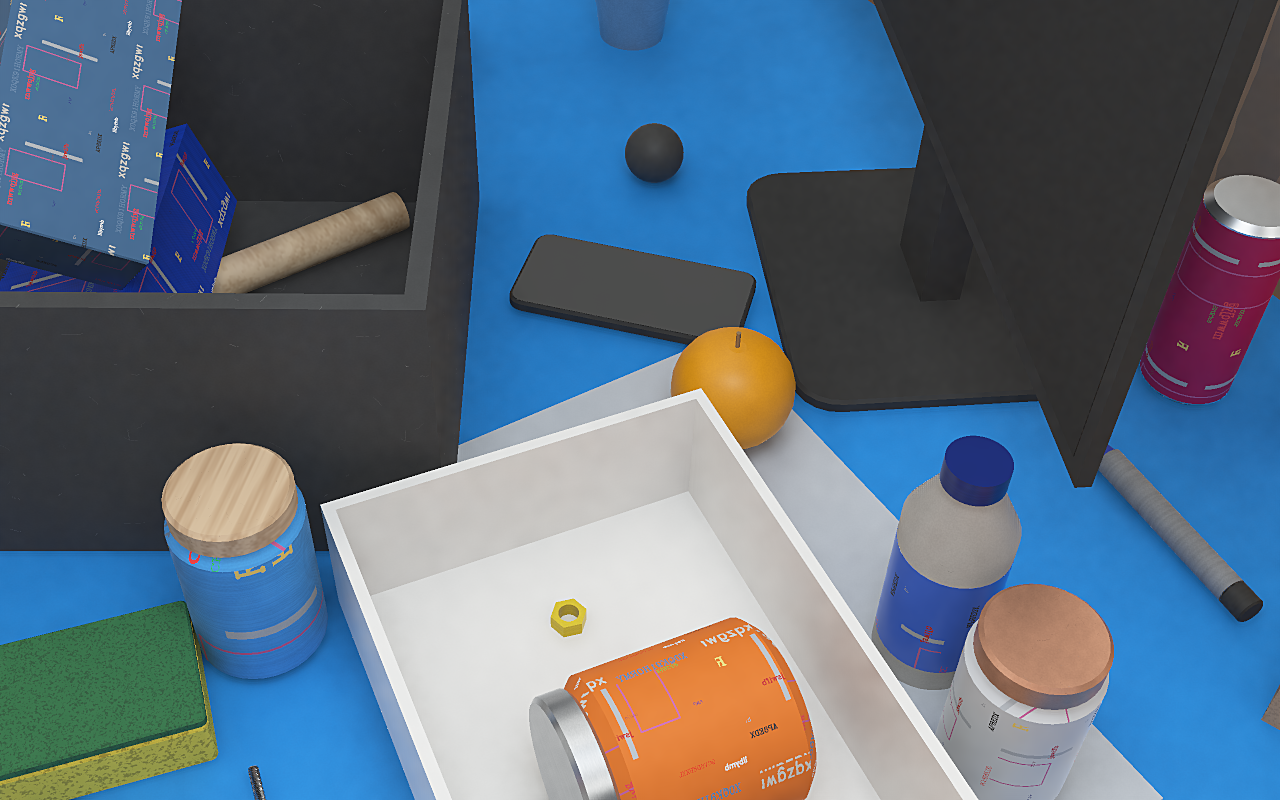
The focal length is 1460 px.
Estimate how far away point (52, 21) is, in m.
0.75
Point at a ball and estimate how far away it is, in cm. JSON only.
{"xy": [654, 153], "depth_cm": 96.7}
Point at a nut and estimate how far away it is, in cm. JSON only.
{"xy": [568, 610], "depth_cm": 73.4}
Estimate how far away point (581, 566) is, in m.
0.76
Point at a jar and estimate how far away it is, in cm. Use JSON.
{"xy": [1026, 692], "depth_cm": 60.0}
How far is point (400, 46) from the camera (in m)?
0.88
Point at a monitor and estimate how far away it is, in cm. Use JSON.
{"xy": [1042, 198], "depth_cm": 67.0}
